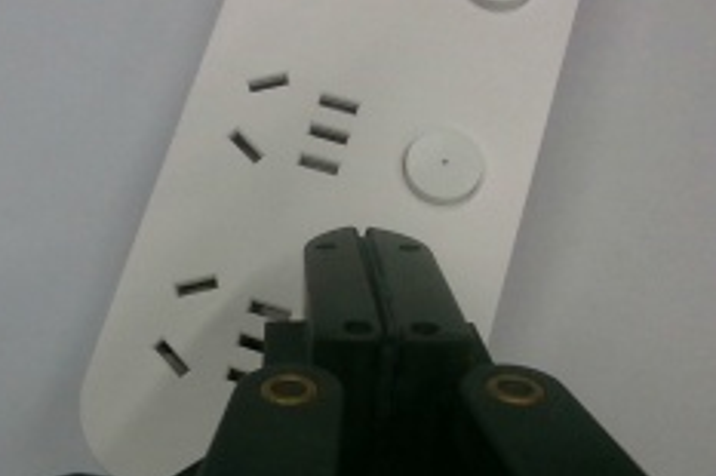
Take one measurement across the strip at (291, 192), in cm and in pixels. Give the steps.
True size ≈ 6.8 cm
Edges: (166, 151), (507, 265)
Apparent size = sqrt((507 - 166)^2 + (265 - 151)^2) = 360 px
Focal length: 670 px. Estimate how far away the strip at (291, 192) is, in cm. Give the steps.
Depth = focal length * true size / apparent size = 670 * 6.8 / 360 = 12.7 cm
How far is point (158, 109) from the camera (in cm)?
16.3
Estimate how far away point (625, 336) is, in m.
0.147
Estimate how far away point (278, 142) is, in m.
0.127
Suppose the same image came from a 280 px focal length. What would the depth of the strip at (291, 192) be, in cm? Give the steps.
Depth = focal length * true size / apparent size = 280 * 6.8 / 360 = 5.3 cm
